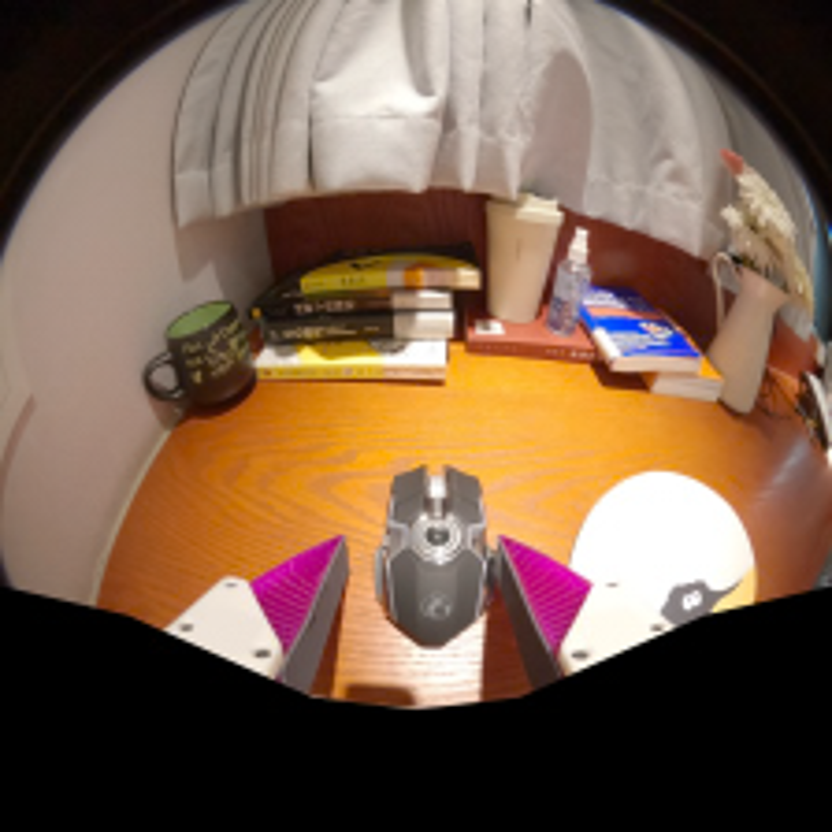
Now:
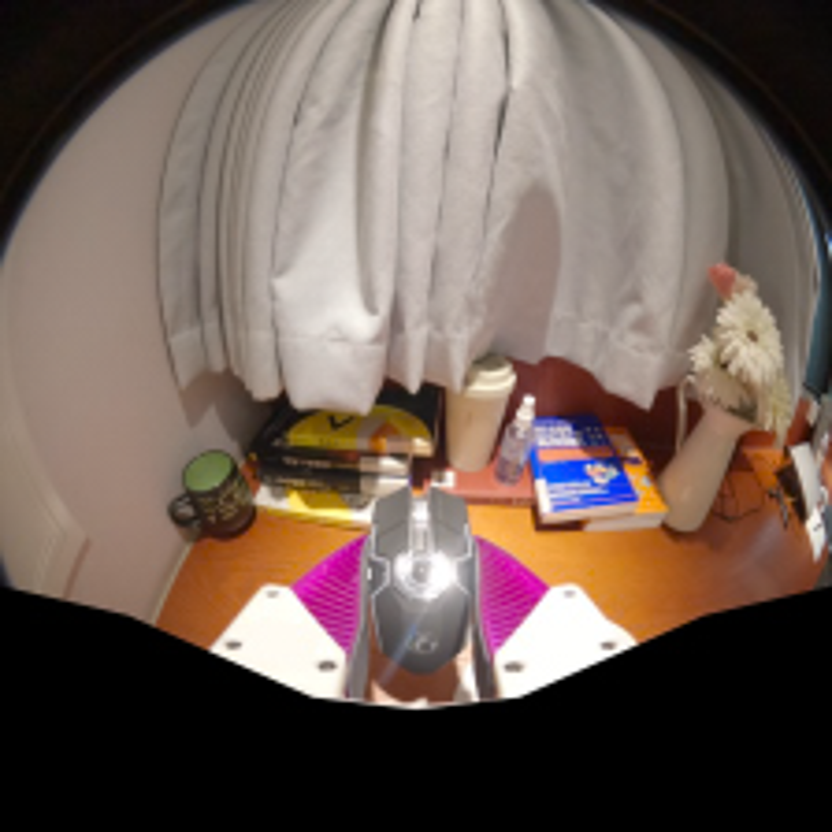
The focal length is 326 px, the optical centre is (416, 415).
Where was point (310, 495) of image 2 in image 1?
[327, 348]
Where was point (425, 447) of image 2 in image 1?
[471, 278]
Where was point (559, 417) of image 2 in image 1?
[599, 287]
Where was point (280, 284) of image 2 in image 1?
[322, 86]
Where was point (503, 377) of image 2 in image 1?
[552, 207]
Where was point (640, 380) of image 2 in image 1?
[686, 224]
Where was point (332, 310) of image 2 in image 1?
[381, 97]
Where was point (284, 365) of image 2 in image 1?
[317, 155]
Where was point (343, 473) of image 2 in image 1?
[372, 314]
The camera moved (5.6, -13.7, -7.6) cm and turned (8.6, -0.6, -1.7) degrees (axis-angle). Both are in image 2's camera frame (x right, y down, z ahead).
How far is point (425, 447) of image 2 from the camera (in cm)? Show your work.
In image 1: (471, 278)
Lens distortion: too large to triangulate
Depth by eye ≈ 42.0 cm
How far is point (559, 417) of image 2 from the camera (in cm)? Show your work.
In image 1: (599, 287)
Lens distortion: too large to triangulate
Depth by eye ≈ 54.1 cm
